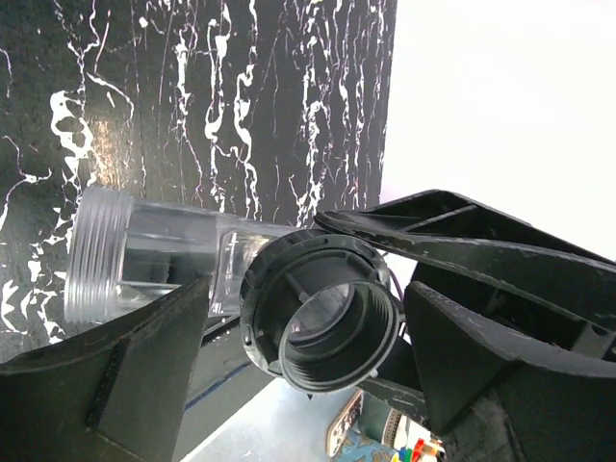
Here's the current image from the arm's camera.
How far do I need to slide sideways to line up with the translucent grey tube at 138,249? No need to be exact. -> 3 inches to the left
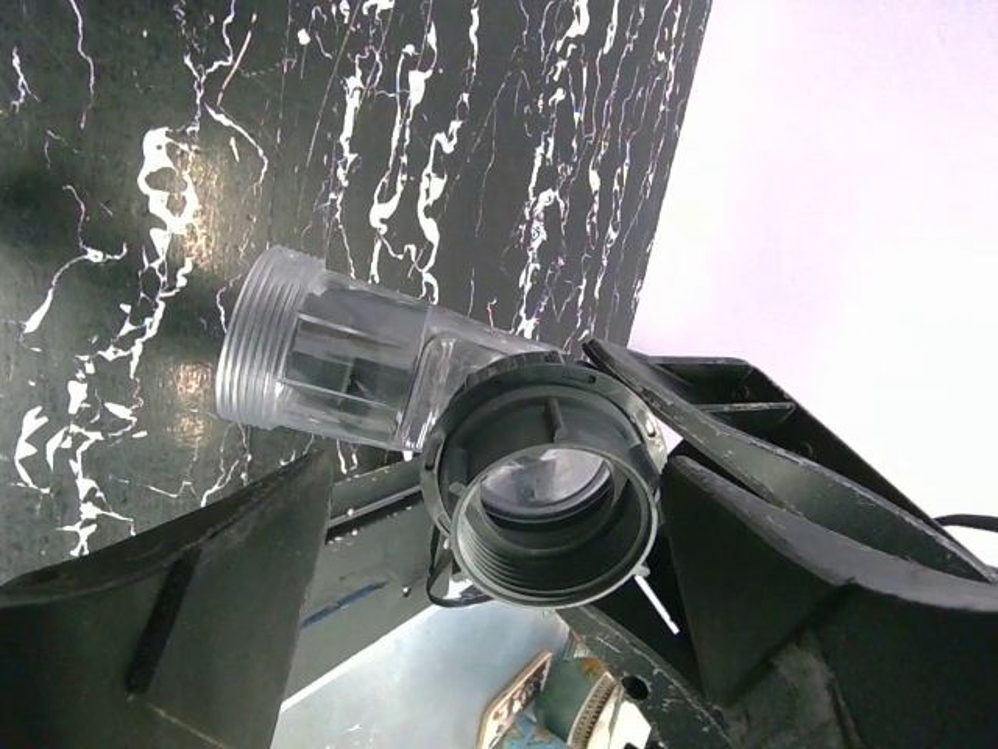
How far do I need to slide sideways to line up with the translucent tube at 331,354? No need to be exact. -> 2 inches to the left
